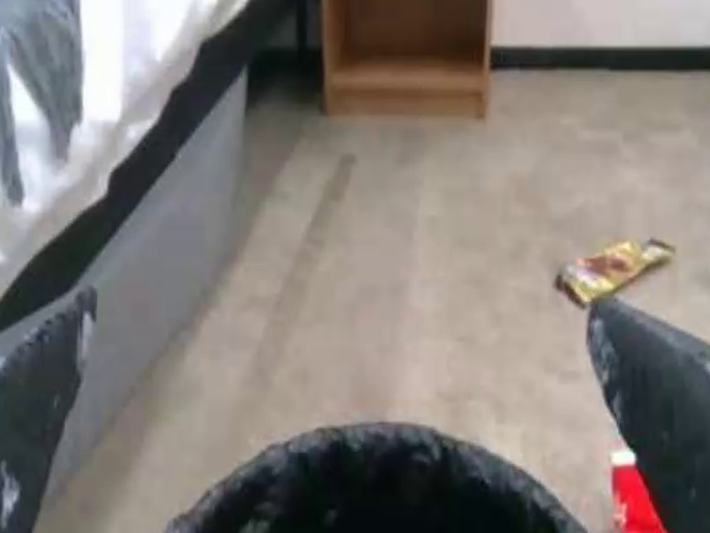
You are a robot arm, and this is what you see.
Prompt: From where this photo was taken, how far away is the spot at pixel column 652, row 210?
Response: I'd say 125.7cm.

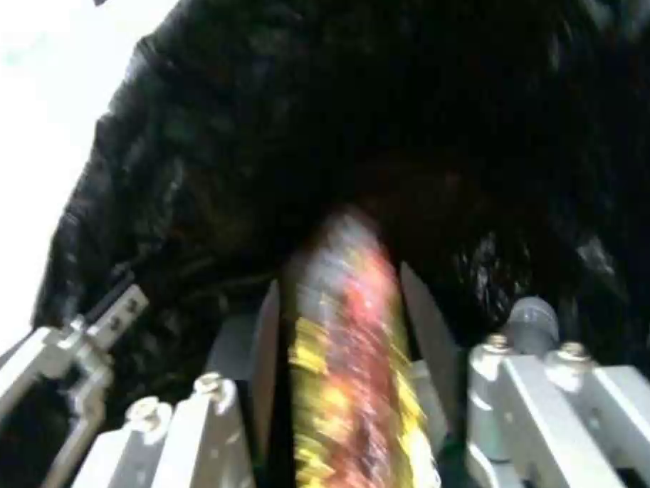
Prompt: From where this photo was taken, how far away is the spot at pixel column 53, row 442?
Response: I'd say 14.0cm.

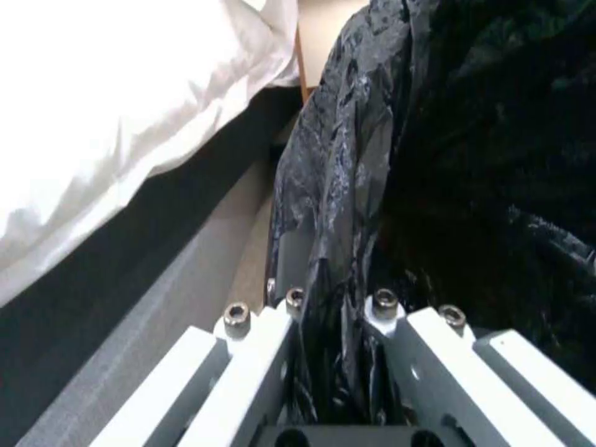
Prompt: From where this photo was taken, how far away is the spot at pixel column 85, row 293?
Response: I'd say 35.4cm.

